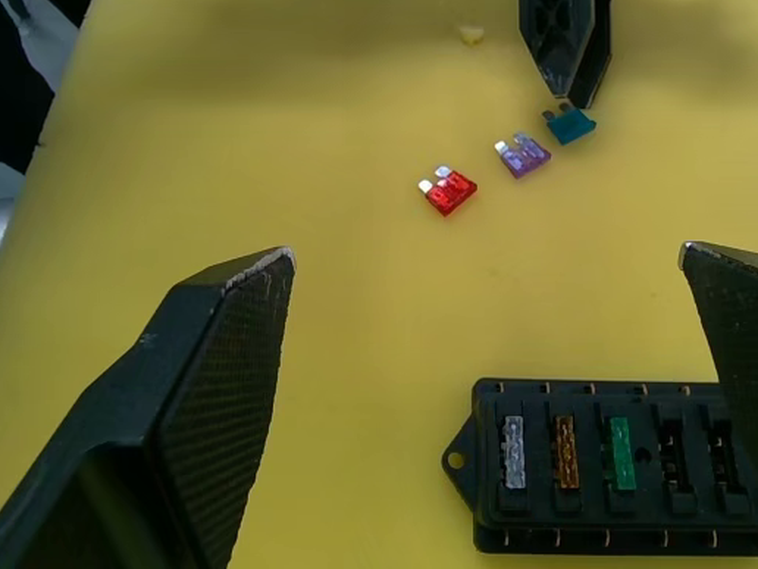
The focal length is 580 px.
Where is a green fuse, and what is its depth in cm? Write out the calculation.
Pixel: (625, 481)
Edges: (619, 419), (626, 490)
Size in pixels = √((626 - 619)² + (490 - 419)²) = 71 px
Real size ≈ 1.9 cm
Depth = focal length · real size / size in pixels = 580 · 1.9 / 71 = 15.5 cm
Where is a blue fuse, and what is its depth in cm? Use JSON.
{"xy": [570, 124], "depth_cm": 25.8}
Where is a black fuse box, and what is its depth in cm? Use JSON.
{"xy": [566, 466], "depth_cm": 16.4}
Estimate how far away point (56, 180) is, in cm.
24.4
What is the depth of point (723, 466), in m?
0.172
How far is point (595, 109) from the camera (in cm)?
26.7
